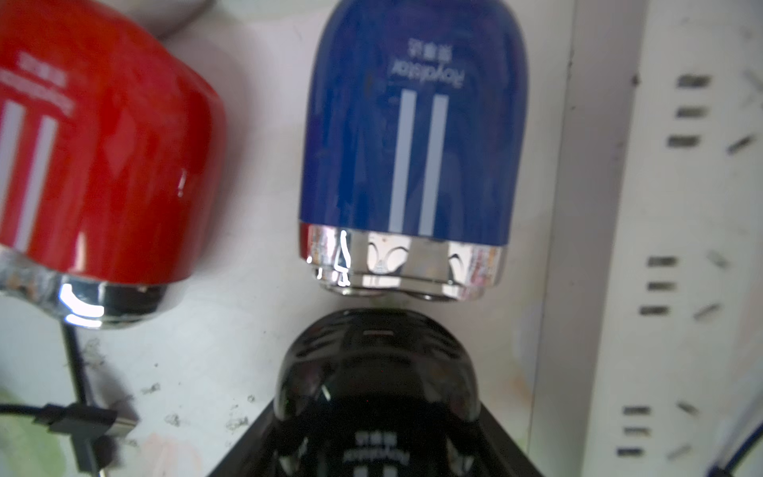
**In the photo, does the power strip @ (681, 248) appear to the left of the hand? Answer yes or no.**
no

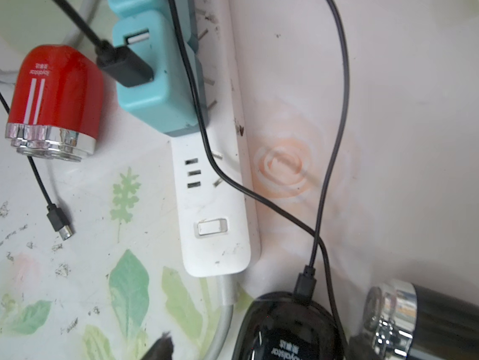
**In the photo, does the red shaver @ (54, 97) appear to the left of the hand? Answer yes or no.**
yes

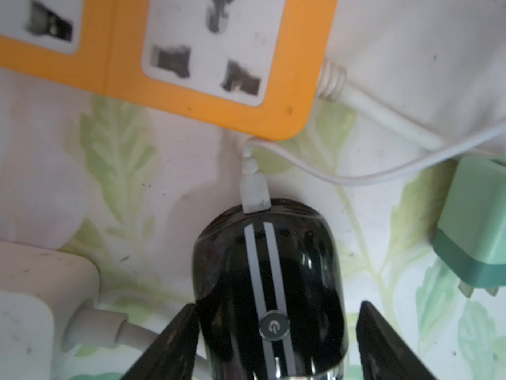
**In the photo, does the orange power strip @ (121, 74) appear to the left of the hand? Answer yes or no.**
yes

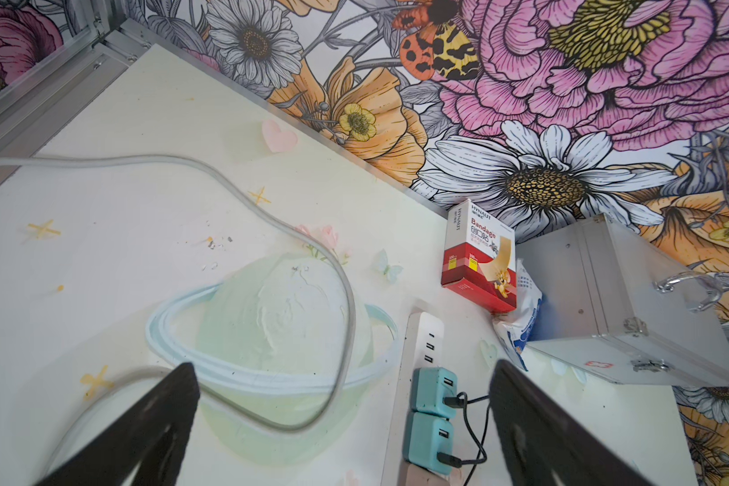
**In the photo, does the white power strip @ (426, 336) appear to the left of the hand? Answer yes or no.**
no

